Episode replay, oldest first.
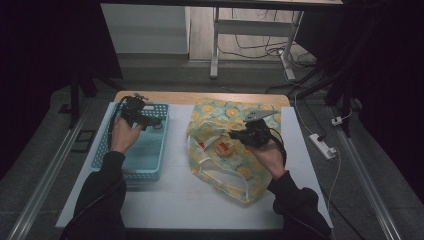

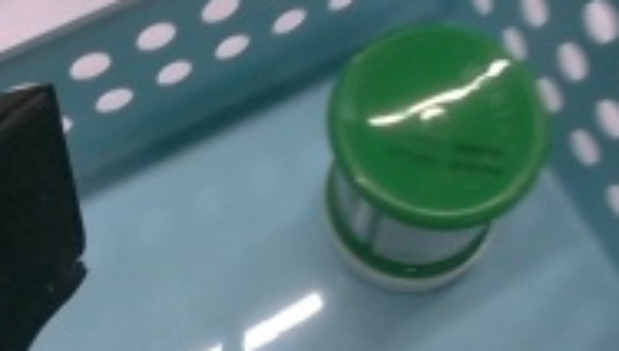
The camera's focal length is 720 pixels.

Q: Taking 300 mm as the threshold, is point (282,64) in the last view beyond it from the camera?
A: no
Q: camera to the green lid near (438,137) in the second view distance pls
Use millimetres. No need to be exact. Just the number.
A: 126
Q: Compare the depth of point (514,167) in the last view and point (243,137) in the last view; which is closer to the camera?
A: point (514,167) in the last view
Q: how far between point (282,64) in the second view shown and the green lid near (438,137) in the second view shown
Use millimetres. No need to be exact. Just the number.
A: 70
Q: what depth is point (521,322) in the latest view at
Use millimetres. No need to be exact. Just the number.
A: 167
